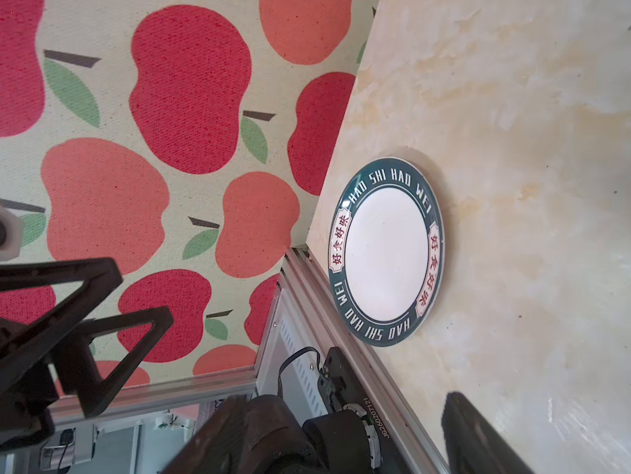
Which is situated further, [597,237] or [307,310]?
[307,310]

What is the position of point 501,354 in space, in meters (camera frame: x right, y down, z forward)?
(0.133, 0.078, 0.203)

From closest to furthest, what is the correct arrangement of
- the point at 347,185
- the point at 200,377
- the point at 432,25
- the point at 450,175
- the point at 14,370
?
1. the point at 14,370
2. the point at 450,175
3. the point at 432,25
4. the point at 347,185
5. the point at 200,377

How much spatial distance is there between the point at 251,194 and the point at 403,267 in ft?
0.94

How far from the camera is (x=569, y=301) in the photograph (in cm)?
17.0

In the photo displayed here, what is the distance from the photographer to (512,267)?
0.660ft

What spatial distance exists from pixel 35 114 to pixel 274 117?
0.26 metres

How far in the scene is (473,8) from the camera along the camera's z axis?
24.6cm

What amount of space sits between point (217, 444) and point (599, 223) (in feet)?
0.70

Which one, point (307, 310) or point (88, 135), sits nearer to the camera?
point (88, 135)

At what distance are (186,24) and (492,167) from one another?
0.37m

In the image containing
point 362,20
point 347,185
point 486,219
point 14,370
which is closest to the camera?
point 14,370

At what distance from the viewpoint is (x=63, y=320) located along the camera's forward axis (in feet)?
0.50

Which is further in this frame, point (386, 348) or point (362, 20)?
point (362, 20)

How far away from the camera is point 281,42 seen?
40.9cm

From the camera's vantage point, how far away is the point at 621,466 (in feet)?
0.47

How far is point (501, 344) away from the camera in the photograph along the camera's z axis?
0.20 meters

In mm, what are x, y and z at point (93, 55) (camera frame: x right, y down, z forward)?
(-238, -184, 350)

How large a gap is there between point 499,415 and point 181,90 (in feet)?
1.50

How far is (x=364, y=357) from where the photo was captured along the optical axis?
1.122 ft

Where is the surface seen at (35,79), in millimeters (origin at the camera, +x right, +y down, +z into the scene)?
(-290, -153, 344)

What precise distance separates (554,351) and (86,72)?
496mm

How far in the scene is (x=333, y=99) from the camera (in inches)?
18.45
